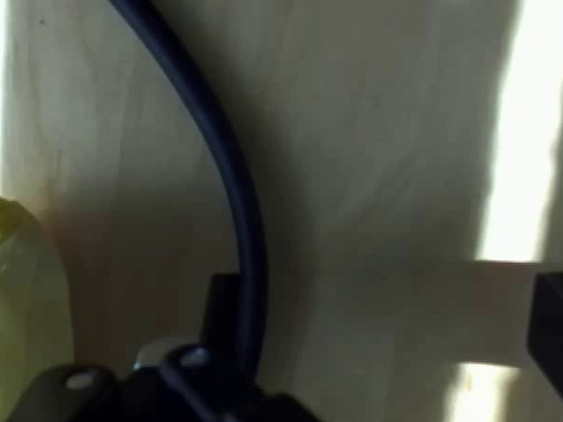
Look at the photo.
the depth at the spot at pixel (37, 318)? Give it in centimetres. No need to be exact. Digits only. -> 15
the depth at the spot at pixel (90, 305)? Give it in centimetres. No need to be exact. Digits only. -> 18
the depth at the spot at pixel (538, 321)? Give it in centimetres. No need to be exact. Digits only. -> 16
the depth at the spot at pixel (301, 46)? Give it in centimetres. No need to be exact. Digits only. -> 18
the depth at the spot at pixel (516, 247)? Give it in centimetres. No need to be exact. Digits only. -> 20
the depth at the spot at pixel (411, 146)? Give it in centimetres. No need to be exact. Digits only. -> 19
